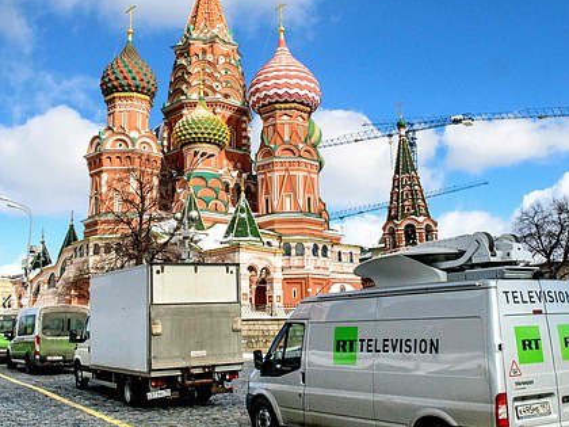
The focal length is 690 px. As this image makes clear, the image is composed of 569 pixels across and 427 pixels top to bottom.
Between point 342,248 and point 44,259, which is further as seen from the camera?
point 44,259

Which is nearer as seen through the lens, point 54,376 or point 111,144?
point 54,376

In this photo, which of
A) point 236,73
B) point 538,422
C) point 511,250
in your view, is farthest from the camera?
point 236,73

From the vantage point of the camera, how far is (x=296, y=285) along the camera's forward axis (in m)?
54.0

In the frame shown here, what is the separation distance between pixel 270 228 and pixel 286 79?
13.6 m

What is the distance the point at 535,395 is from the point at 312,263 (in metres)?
47.2

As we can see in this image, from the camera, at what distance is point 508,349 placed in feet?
24.3

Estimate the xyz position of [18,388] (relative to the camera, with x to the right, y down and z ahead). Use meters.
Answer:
(-7.02, 4.60, 18.34)

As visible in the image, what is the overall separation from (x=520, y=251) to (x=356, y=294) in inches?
85.3

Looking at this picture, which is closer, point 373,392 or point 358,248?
point 373,392

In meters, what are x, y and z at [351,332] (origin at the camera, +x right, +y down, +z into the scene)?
(0.89, 1.58, 9.29)

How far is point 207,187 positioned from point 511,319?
50.8m

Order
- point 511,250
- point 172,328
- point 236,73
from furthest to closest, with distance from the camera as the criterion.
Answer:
point 236,73 > point 172,328 > point 511,250

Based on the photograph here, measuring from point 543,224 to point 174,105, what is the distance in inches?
1356

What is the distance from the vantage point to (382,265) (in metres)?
9.46

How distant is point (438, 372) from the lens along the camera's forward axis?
312 inches

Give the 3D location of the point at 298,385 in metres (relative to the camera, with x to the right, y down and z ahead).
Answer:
(0.20, 2.44, 9.90)

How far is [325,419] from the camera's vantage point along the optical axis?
30.8 ft

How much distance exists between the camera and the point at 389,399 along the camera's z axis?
27.8ft

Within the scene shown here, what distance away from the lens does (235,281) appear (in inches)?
607

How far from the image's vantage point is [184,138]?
58573 mm

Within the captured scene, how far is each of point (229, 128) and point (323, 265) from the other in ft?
55.7

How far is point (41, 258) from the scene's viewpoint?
7094 centimetres
